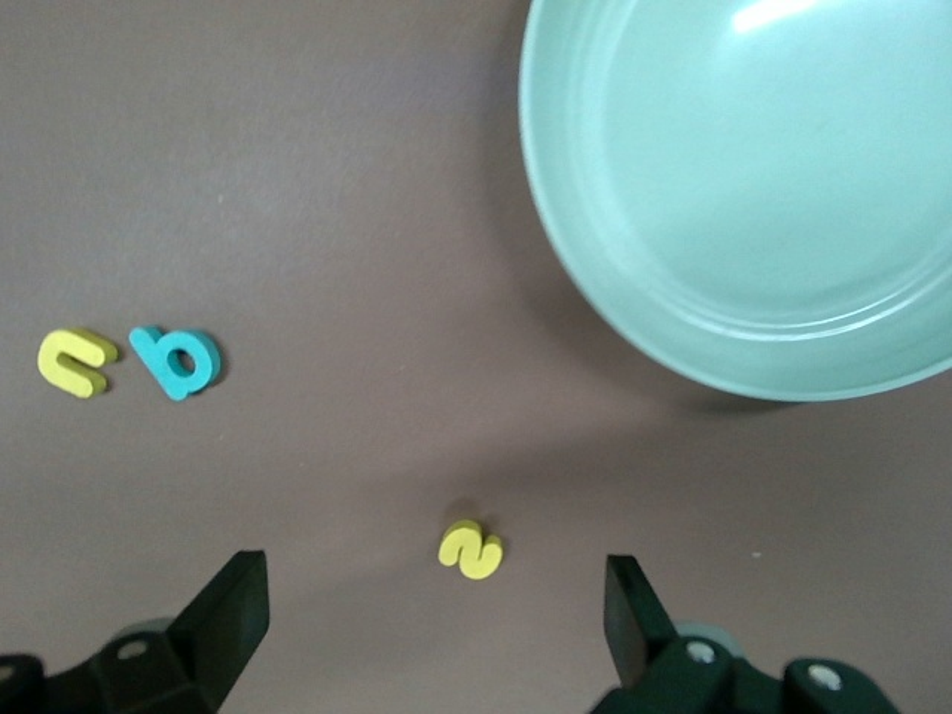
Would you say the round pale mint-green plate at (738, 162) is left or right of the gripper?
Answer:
Right.
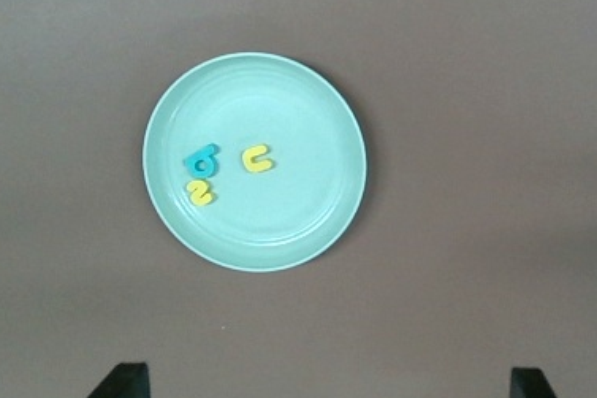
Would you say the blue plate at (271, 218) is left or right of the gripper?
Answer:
Left.
